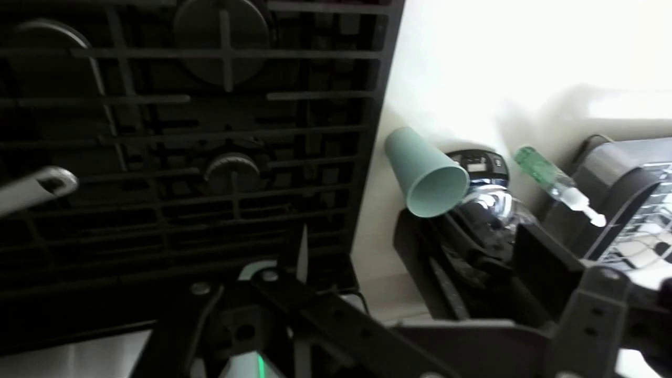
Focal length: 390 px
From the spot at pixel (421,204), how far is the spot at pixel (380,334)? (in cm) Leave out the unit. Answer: 44.1
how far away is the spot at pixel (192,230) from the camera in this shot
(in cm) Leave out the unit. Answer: 55.3
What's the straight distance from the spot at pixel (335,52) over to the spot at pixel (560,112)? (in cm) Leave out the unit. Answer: 40.2
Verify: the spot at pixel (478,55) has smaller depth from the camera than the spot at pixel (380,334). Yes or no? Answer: no
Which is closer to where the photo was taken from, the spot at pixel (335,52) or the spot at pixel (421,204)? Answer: spot at pixel (335,52)
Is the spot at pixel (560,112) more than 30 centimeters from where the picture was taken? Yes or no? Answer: yes
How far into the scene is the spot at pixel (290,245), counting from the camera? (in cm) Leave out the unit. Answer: 13.5
